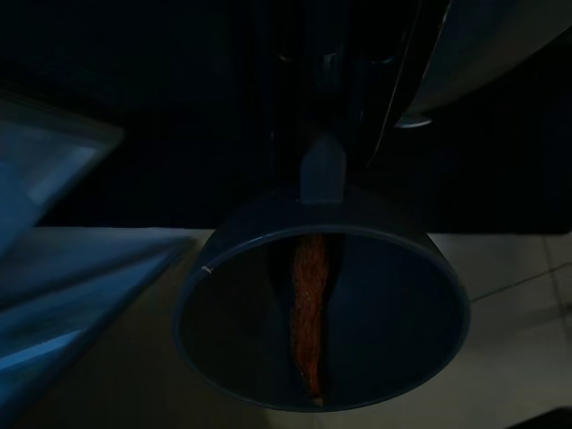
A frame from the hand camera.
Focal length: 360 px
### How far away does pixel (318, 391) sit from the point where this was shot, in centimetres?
about 13.6 cm

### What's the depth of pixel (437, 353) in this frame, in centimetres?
about 11.1 cm

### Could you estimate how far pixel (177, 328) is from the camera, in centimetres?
about 9.9 cm

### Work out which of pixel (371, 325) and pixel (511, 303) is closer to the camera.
pixel (371, 325)

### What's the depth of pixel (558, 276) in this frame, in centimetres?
about 77.7 cm

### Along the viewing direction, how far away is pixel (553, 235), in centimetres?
about 76.8 cm

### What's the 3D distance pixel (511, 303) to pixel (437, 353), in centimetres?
about 82.2 cm

